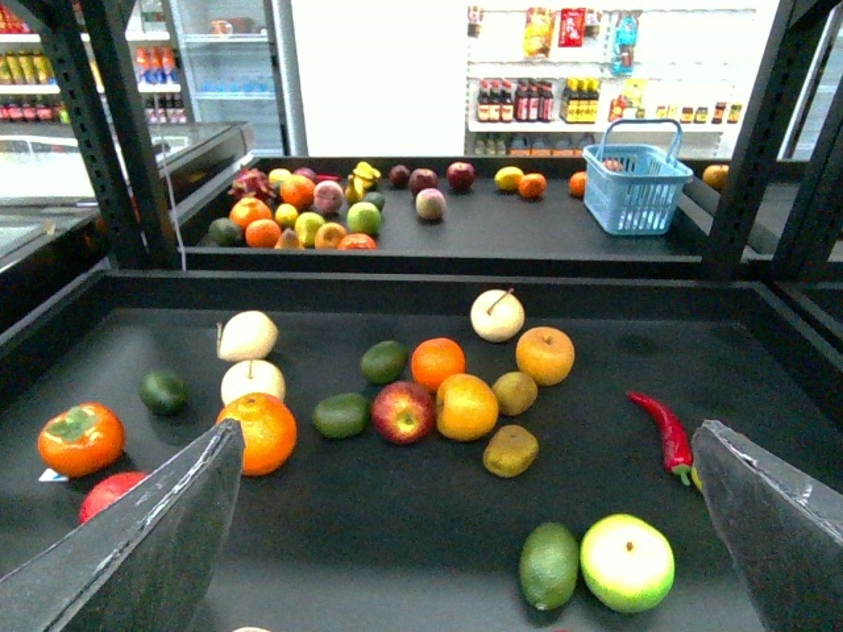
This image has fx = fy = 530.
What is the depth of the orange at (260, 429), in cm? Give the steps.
True span ≈ 9.5 cm
Edge pixels: (243, 396), (279, 467)
Apparent span = √((279 − 243)² + (467 − 396)²) = 80 px
Depth = focal length × true span ÷ apparent span = 530 × 9.5 ÷ 80 = 62.9 cm
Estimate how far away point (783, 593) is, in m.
0.079
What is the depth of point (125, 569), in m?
0.068
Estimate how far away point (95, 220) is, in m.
1.089
